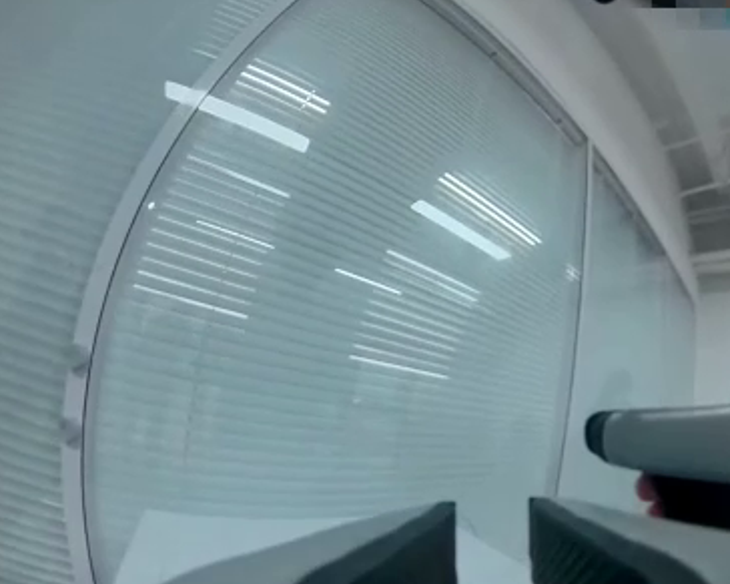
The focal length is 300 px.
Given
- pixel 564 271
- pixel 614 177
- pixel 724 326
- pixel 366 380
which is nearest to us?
pixel 366 380

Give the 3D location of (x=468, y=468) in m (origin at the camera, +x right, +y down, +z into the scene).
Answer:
(0.220, 0.412, 0.598)

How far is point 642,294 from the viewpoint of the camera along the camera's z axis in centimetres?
119.0

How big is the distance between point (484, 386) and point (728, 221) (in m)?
3.700

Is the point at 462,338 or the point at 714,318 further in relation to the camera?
the point at 714,318

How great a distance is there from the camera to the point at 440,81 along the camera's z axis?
30.54 inches

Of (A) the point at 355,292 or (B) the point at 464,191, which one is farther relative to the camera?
(B) the point at 464,191

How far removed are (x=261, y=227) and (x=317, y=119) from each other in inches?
9.88

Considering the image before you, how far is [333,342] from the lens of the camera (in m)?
0.539

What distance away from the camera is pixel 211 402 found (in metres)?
0.447

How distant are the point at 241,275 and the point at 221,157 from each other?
206 mm

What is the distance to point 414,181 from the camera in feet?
2.210

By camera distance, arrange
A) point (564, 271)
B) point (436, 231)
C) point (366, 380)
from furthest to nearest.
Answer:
point (564, 271) → point (436, 231) → point (366, 380)

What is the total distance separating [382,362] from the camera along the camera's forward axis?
1.860ft

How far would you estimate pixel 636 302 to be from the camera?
1.137 metres

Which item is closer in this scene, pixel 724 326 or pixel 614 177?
pixel 614 177

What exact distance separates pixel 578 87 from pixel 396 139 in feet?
4.404

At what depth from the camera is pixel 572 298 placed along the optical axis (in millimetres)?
875

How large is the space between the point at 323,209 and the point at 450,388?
441 mm

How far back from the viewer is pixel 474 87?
832 mm

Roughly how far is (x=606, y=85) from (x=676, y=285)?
64.36 inches

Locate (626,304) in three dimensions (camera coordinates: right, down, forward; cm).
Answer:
(120.5, 0.4, 107.4)

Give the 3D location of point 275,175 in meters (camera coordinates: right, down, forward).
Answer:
(-0.160, -0.202, 0.555)
